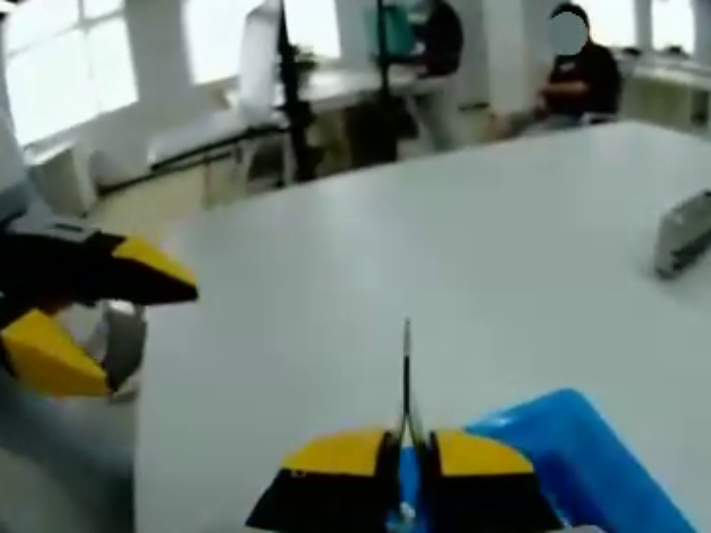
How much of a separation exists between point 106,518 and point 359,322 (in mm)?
273

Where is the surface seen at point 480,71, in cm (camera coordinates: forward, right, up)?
(403.3, 134.3, 212.8)

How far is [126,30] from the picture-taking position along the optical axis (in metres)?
3.02

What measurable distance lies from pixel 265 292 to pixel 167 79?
3815mm

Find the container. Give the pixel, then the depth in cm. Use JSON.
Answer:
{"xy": [635, 512], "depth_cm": 14.2}

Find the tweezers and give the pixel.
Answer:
[404, 383]

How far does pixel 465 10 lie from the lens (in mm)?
3711

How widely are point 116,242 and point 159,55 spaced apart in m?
4.01

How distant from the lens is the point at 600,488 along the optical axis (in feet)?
0.56

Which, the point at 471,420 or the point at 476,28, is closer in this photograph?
the point at 471,420

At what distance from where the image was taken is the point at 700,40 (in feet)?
13.14

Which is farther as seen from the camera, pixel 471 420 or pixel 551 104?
pixel 551 104

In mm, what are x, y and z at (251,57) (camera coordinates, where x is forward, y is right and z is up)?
(802, -237, 444)

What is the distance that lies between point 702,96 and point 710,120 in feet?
3.54

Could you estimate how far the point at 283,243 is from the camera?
0.53 meters

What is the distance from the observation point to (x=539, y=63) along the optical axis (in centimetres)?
326.1

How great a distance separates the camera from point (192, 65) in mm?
3372

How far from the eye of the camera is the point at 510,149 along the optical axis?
0.76 meters

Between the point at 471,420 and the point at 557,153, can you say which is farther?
the point at 557,153
